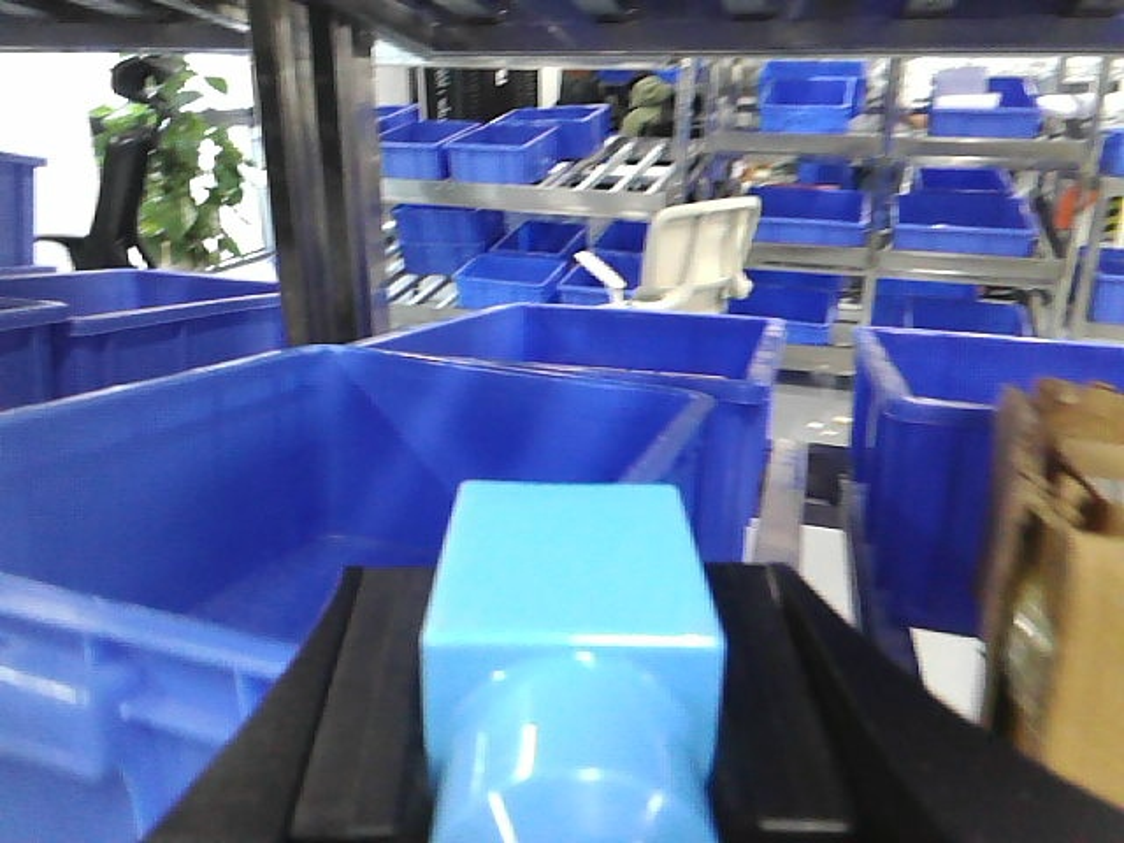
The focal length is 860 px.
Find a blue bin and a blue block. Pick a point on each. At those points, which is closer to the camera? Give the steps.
Blue bin: pixel (185, 513), depth ≈ 55.1 cm
Blue block: pixel (575, 641), depth ≈ 8.5 cm
Depths: 8.5 < 55.1
Closer to the camera: blue block
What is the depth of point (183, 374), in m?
0.546
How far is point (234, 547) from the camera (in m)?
0.601
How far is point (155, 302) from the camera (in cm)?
118.2
